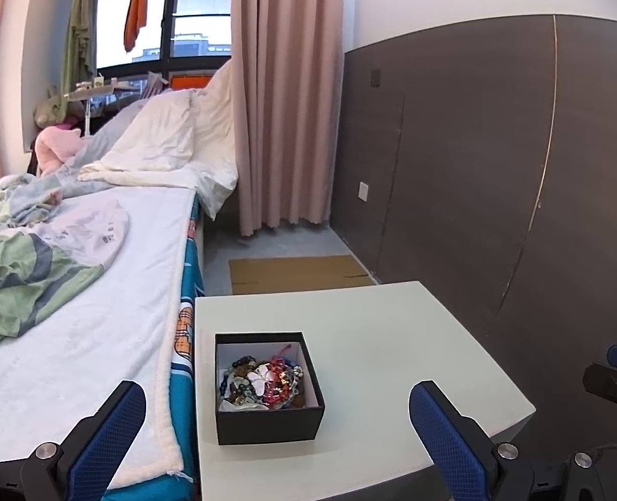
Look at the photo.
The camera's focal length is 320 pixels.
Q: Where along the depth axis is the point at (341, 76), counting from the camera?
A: 173.4 centimeters
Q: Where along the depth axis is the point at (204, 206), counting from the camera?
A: 125.0 centimeters
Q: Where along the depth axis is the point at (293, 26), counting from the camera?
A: 145.3 centimeters
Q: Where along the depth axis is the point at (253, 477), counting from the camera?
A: 23.9 centimeters
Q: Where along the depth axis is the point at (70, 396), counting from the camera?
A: 27.0 centimeters
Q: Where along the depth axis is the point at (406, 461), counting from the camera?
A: 26.7 centimeters
